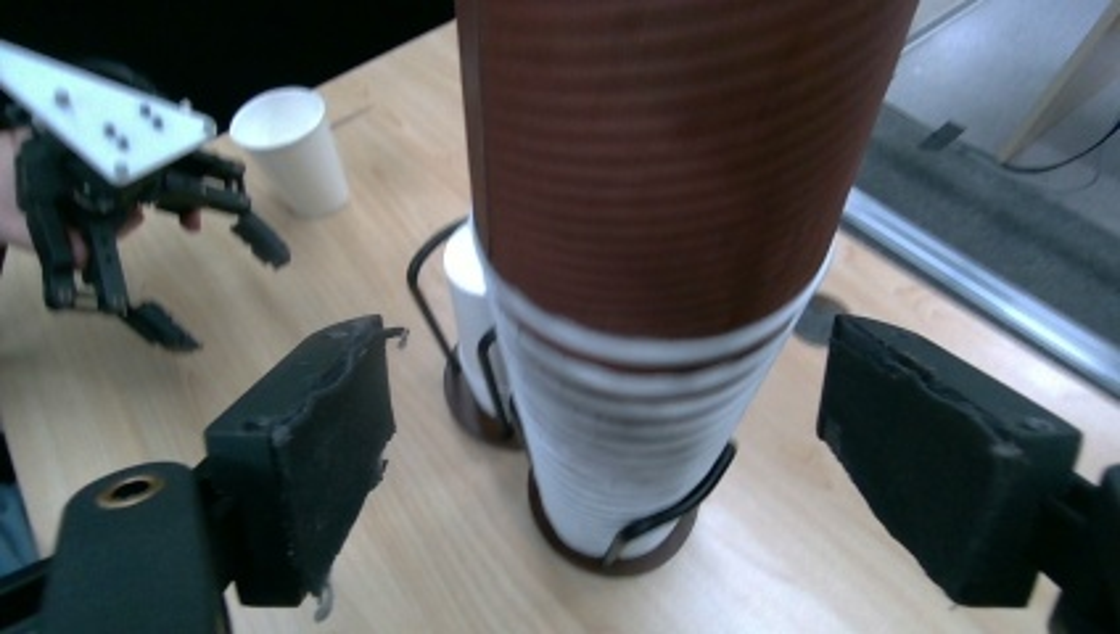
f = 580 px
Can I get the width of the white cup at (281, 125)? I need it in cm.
6.3 centimetres.
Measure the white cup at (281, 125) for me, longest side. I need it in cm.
10.7 centimetres.
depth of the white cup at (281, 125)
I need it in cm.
49.5 centimetres.
